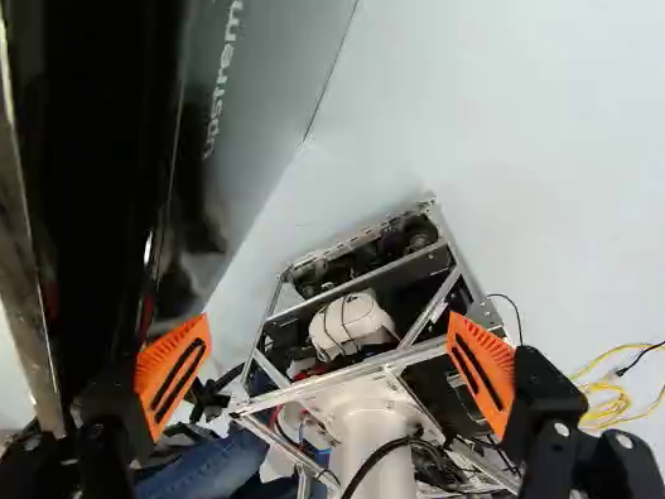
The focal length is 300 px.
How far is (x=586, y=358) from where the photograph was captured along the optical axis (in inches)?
48.76

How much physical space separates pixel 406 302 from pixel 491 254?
0.51 metres

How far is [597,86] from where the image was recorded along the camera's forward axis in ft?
2.44

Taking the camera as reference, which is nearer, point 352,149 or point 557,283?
point 352,149

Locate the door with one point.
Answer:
(271, 52)

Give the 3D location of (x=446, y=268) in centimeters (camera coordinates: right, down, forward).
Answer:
(24.1, 4.1, 64.7)

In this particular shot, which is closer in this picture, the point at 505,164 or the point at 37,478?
the point at 37,478

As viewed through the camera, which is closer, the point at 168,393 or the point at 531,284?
the point at 168,393

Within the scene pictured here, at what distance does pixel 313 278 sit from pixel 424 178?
457 millimetres

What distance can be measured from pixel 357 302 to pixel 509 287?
0.72 metres

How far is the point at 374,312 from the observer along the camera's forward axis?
2.033 feet

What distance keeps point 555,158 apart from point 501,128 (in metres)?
0.18

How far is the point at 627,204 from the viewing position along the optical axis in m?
0.89

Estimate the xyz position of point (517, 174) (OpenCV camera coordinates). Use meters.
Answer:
(0.527, -0.212, 0.870)

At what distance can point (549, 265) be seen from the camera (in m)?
1.02

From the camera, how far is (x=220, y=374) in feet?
4.89

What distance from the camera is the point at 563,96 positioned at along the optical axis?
2.494ft

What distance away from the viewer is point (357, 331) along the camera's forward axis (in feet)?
2.01
